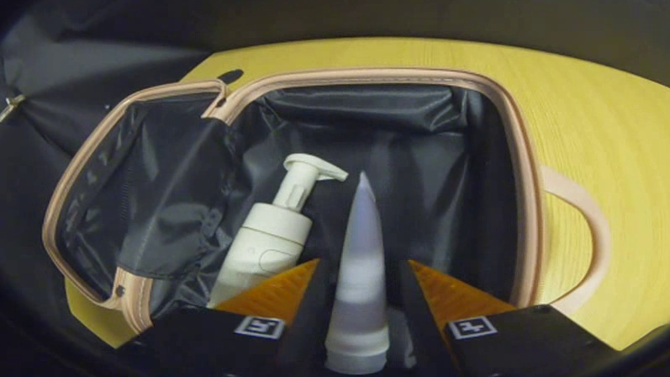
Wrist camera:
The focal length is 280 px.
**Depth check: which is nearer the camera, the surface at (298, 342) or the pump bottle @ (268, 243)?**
the surface at (298, 342)

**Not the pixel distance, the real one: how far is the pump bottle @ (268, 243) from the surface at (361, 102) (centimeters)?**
14.5 centimeters

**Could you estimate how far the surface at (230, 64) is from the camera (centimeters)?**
39.2 centimeters

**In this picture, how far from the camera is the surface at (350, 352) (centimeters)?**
11.2 centimeters

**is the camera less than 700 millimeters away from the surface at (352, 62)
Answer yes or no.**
yes

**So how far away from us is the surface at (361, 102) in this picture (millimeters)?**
211 millimeters

